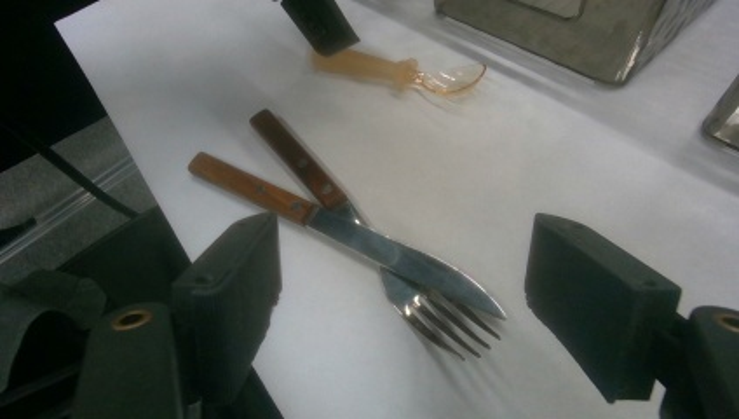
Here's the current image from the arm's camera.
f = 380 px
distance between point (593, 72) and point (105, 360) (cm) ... 25.9
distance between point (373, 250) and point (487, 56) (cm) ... 16.2
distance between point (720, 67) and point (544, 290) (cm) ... 22.5
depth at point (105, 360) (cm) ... 5.6
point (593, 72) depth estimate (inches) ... 8.7
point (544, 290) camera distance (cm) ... 9.1
